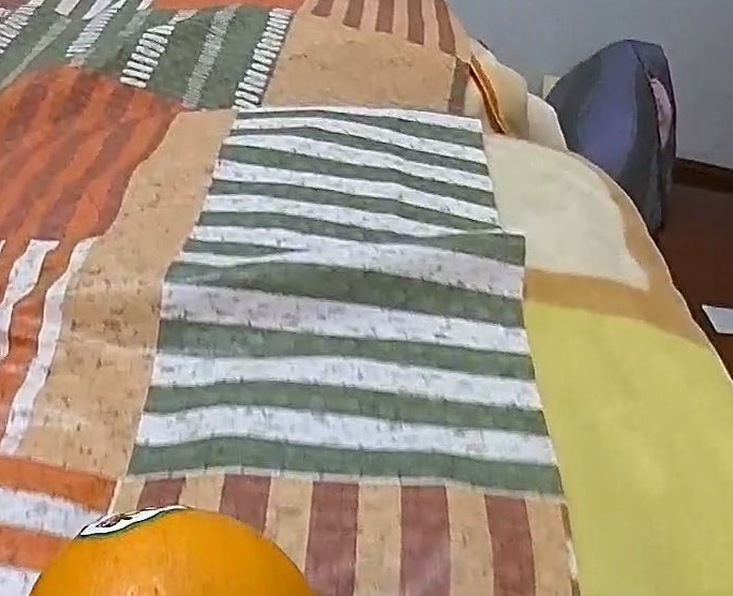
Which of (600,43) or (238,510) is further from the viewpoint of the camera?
(600,43)

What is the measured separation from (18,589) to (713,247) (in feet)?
5.464

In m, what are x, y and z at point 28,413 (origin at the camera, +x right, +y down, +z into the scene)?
(-0.101, 0.033, 0.179)

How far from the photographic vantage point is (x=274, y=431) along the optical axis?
18.5 centimetres

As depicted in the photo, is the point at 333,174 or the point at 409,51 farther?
the point at 409,51

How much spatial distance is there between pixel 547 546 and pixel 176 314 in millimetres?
135

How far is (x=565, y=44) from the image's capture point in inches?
56.22

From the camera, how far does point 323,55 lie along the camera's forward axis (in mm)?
431

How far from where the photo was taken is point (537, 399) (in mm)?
213

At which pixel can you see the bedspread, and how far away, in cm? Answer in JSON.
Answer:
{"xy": [346, 285], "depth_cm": 22.6}

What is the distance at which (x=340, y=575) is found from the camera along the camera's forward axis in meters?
0.150

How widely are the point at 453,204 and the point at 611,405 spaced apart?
0.115 metres

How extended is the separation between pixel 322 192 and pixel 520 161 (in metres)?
0.119

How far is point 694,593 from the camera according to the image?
176mm

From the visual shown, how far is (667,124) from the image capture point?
1.267m

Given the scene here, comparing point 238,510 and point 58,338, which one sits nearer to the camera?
point 238,510

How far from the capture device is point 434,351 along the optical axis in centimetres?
22.2

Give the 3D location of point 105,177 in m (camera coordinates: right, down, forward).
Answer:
(-0.110, -0.057, 0.273)
